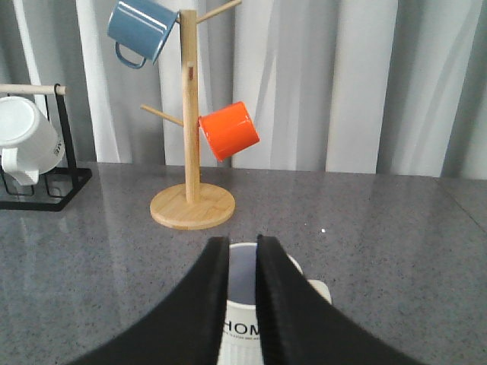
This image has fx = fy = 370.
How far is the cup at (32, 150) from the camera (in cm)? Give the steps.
Actual span ≈ 11.6 cm
Endpoints: (32, 102), (32, 184)
Span in the image = 184 - 102 = 82 px
Distance from the camera = focal length × actual span / span in the image = 370 × 11.6 / 82 = 52.3 cm
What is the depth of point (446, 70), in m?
0.616
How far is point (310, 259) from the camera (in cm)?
48.1
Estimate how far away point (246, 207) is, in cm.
59.6
